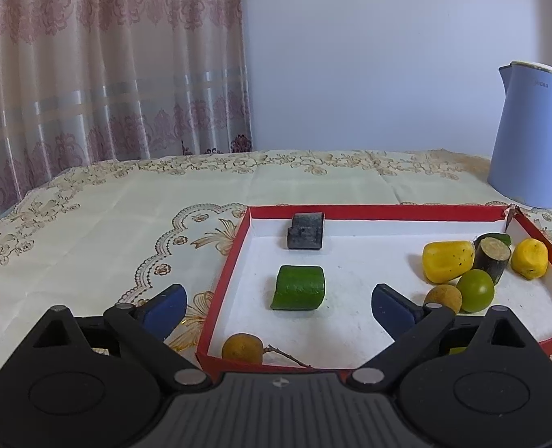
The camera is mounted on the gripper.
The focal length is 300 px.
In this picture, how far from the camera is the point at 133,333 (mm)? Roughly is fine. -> 77
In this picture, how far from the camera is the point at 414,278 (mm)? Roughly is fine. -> 252
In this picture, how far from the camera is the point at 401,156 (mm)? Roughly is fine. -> 567
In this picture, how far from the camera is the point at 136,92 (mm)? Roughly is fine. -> 802
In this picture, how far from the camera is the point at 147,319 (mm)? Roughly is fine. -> 100
